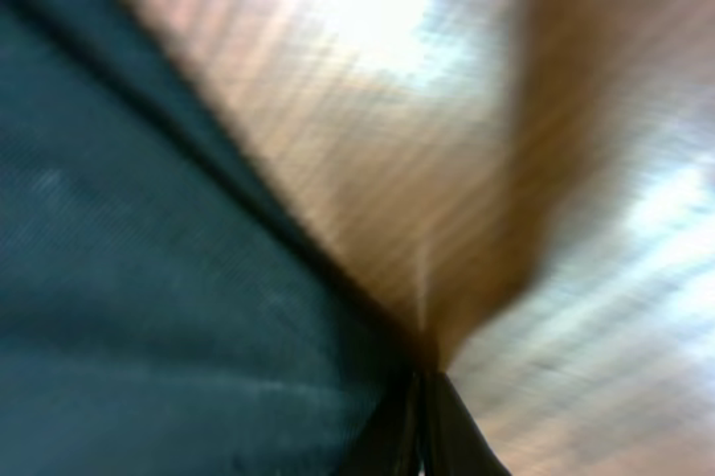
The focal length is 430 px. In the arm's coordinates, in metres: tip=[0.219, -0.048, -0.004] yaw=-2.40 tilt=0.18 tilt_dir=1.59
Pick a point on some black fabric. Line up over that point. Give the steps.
Black fabric: at (195, 362)
Spot straight below the gripper: (421, 375)
Offset right in the picture ~ -0.057 m
Offset up in the picture ~ -0.005 m (measured parallel to the ground, though from here the point appears above the landing spot)
Picture right, in the arm's axes = (cos(yaw), sin(yaw)) = (cos(-2.40), sin(-2.40)) = (-0.737, -0.675)
Picture up, in the arm's axes = (-sin(yaw), cos(yaw)) = (0.675, -0.737)
Move = offset right * picture right + offset up * picture up = -0.057 * (-0.737, -0.675) + (-0.005) * (0.675, -0.737) = (0.039, 0.042) m
Target = tip + move = (0.219, -0.048) + (0.039, 0.042) = (0.258, -0.006) m
Distance to move = sqrt(0.039**2 + 0.042**2) = 0.057 m
Lined up to begin with (within 0.02 m)? 0.057 >= 0.02, so no
